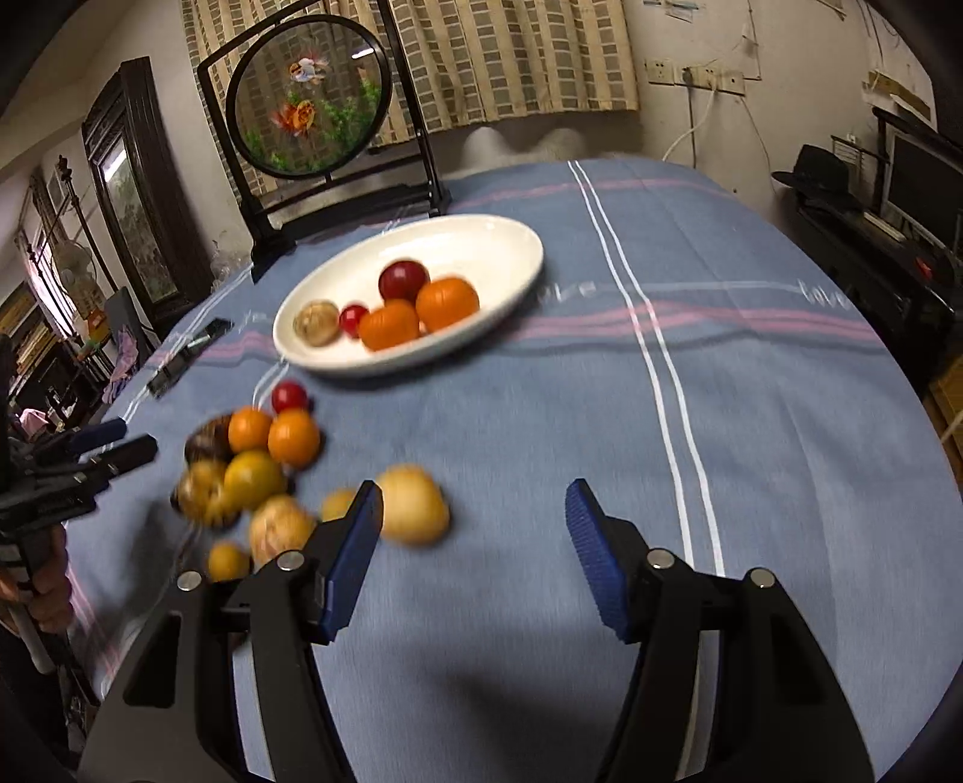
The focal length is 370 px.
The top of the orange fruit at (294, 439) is 2.7cm above the table.
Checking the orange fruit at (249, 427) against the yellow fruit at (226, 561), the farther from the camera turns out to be the orange fruit.
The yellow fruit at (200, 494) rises 3.8cm from the table.
